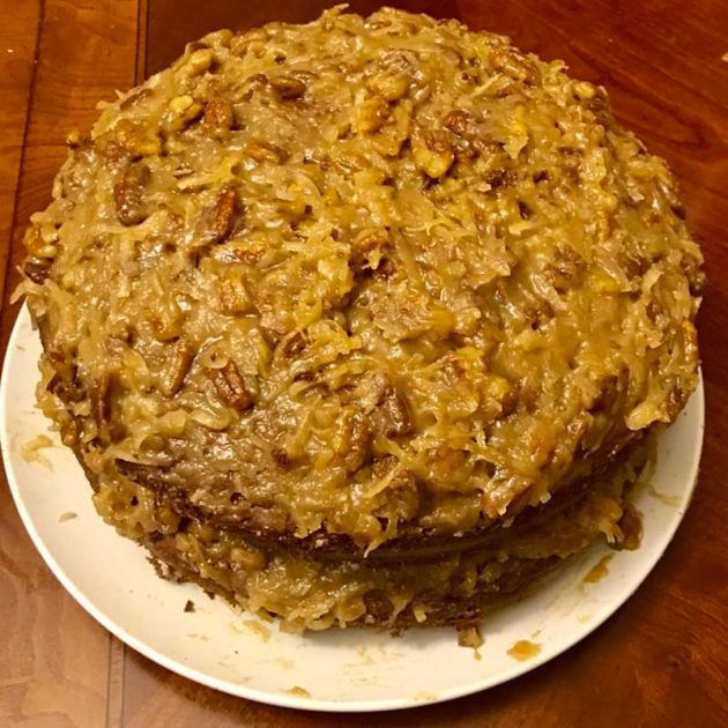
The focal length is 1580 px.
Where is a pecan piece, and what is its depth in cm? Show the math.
Pixel: (132, 194)
Edges: (127, 225), (135, 164)
Span in the image = √((135 - 127)² + (225 - 164)²) = 62 px
Physical span ≈ 2.2 cm
Distance from the camera = focal length · physical span / span in the image = 1580 · 2.2 / 62 = 56.1 cm
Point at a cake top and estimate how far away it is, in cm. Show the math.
Pixel: (362, 282)
Edges: (24, 287), (699, 277)
Span in the image = √((699 - 24)² + (287 - 277)²) = 675 px
Physical span ≈ 23.2 cm
Distance from the camera = focal length · physical span / span in the image = 1580 · 23.2 / 675 = 54.3 cm
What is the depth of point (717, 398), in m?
0.685
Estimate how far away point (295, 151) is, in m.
0.563
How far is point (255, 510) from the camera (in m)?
0.520
